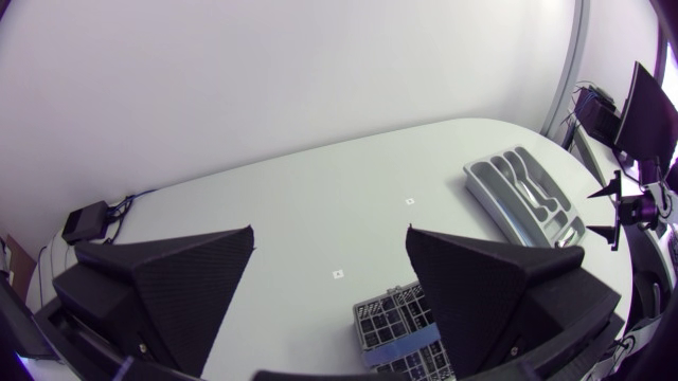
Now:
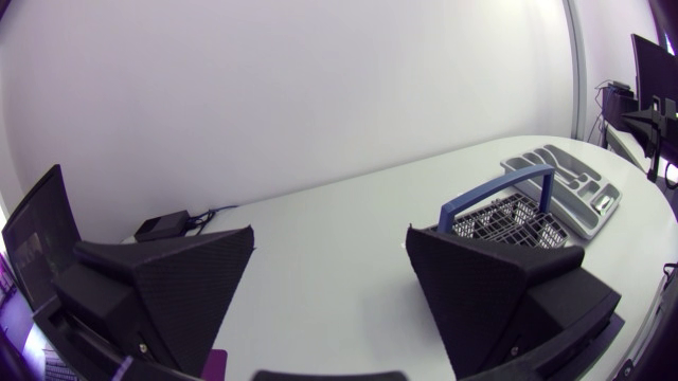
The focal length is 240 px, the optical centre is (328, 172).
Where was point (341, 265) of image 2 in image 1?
[266, 295]
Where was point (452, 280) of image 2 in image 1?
on the gripper
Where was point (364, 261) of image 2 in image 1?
[292, 293]
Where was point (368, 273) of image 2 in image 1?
[296, 310]
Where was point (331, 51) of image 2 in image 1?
out of view
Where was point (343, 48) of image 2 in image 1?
out of view
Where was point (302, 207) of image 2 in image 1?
[221, 201]
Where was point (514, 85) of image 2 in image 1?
[491, 64]
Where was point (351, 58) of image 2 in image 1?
[288, 10]
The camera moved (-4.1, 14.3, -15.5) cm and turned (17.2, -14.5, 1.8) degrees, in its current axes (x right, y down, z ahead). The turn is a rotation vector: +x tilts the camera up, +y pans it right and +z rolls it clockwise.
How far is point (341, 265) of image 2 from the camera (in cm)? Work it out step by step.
Match in image 1: (266, 295)
Lens distortion: too large to triangulate
Depth by eye: about 47.7 cm
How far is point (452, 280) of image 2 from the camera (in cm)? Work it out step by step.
Match in image 1: it moves with the camera, so can't triangulate
Depth by eye: about 6.6 cm
